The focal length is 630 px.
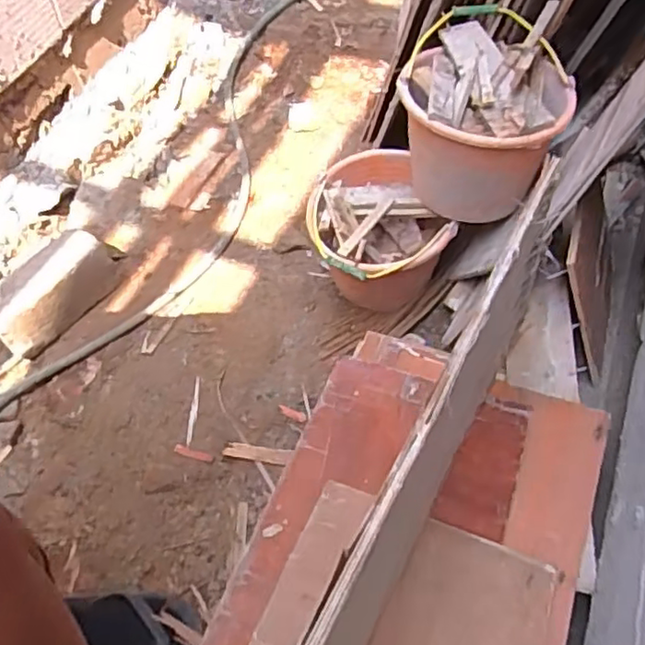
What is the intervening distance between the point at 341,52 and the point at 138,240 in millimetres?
933

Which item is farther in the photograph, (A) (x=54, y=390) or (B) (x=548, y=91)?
(A) (x=54, y=390)

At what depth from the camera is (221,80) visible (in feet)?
6.645

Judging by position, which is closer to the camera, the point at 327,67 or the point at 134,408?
the point at 134,408

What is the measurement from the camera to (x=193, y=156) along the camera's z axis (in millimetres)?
1796

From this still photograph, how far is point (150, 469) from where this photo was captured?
3.948 ft

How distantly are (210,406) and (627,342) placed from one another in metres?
0.803

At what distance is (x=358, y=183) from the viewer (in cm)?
129.1

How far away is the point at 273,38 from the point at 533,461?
173.7 cm

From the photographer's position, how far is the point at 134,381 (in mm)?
1379

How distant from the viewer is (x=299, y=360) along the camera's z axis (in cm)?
132.2

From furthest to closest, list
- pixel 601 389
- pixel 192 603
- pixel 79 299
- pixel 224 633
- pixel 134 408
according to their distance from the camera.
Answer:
pixel 79 299 > pixel 134 408 > pixel 601 389 > pixel 192 603 > pixel 224 633

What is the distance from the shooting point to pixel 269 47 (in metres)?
2.061

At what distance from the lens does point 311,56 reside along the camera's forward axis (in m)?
2.086

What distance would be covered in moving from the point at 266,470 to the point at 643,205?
106.6 cm

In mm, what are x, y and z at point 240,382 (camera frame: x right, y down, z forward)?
(-169, 121, 1312)

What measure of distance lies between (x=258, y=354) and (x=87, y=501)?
427mm

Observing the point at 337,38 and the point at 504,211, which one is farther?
the point at 337,38

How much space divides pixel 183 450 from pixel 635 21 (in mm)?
1528

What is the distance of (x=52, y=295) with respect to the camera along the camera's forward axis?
56.69 inches

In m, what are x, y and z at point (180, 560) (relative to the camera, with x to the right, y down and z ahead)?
(-0.245, 0.408, 1.122)

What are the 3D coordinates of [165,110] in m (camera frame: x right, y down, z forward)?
(-0.497, -0.676, 1.963)

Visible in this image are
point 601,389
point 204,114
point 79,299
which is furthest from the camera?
point 204,114
